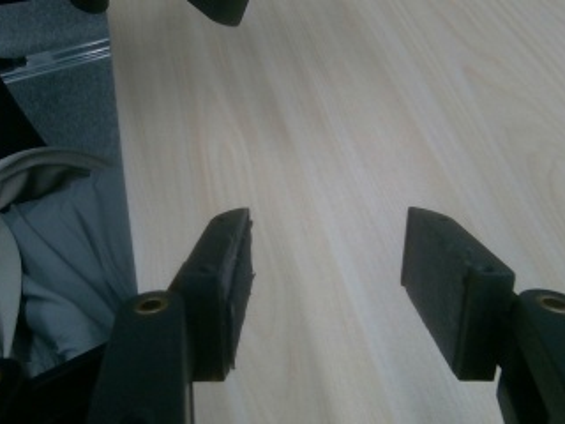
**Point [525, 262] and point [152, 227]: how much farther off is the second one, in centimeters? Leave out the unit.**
3.1

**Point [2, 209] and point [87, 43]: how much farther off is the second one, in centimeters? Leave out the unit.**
95.3

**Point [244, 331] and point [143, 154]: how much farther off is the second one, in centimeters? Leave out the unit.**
5.7

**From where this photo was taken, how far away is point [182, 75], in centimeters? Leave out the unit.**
28.5

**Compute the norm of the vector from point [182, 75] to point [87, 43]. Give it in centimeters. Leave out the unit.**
123.0

